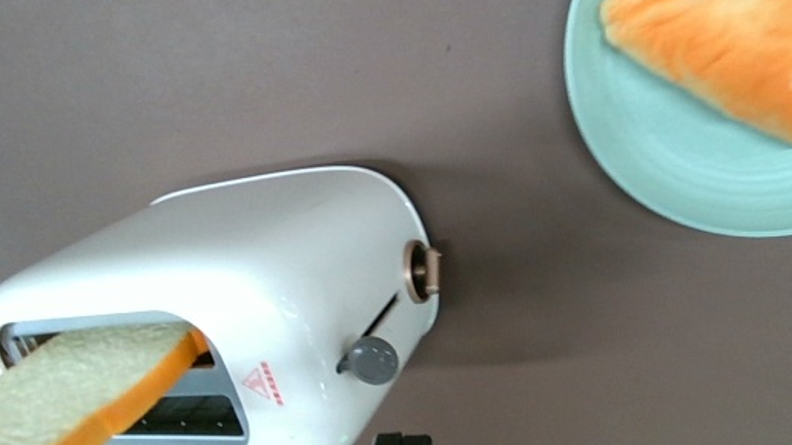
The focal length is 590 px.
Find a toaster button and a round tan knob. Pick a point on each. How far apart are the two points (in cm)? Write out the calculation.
Toaster button: pixel (367, 361), depth ~ 27.0 cm
Round tan knob: pixel (424, 270), depth ~ 36.4 cm
Difference across the image ~ 4.5 cm
Depth difference = 36.4 - 27.0 = 9.4 cm
Distance = sqrt(difference across the image**2 + depth difference**2) = sqrt(4.5**2 + 9.4**2) = 10.4 cm
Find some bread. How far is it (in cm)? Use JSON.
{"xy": [63, 405], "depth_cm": 26.1}
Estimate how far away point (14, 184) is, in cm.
48.4
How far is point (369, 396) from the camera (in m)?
0.295
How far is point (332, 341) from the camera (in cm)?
27.4
